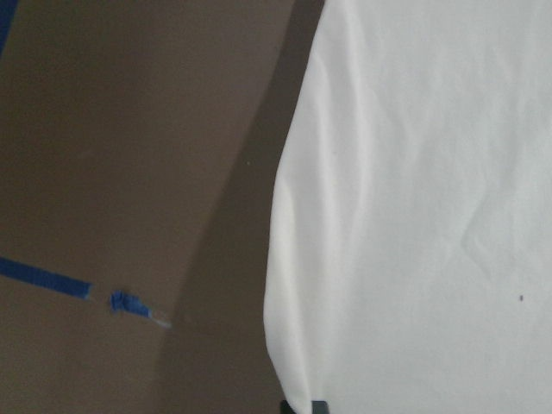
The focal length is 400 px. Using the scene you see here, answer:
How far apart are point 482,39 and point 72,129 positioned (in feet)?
0.791

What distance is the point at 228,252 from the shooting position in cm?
23.2

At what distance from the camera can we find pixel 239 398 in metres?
0.235

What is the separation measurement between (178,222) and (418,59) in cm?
16.7

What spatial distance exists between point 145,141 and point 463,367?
0.748 feet

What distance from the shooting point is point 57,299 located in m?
0.231

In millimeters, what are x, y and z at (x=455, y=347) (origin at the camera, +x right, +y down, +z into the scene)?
(106, 81, 236)

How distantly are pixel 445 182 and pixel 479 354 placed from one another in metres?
0.104

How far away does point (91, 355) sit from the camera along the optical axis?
0.232 m

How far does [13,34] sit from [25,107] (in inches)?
1.65

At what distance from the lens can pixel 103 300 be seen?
23.1 centimetres

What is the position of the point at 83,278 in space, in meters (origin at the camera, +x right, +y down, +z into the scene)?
(-0.111, 0.040, 0.231)

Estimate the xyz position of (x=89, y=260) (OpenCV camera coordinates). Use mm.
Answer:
(-108, 30, 231)

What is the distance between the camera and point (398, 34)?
0.230m

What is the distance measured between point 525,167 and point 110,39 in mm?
251

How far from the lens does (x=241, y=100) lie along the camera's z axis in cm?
23.0

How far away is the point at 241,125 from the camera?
0.230m

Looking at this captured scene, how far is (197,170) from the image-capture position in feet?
0.758
